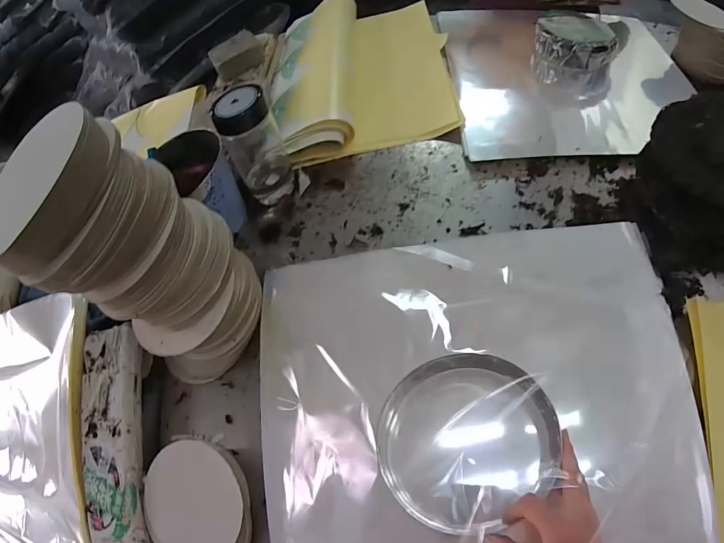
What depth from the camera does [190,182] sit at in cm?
52.1

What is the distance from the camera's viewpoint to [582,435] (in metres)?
0.37

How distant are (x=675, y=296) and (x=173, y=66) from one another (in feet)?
5.36

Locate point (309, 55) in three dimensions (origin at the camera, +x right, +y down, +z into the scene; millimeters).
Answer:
(-123, -424, 763)

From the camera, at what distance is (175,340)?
0.45 metres

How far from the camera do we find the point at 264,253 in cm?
61.1

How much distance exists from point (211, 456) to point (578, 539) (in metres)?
0.40

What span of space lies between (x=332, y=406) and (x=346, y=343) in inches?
2.85

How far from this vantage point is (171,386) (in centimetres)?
54.2

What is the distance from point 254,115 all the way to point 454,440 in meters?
0.45

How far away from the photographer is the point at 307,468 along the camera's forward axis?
406 mm

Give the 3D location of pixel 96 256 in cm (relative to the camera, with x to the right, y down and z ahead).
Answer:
(-22.6, -2.0, 30.8)

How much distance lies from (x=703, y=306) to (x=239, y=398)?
59.6 cm

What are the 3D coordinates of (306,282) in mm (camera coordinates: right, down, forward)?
(-71, 13, 546)

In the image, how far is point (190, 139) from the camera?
25.71 inches

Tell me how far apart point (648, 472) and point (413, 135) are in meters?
0.58

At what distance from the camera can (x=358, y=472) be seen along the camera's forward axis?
37.7 cm

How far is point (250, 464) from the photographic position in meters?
0.46
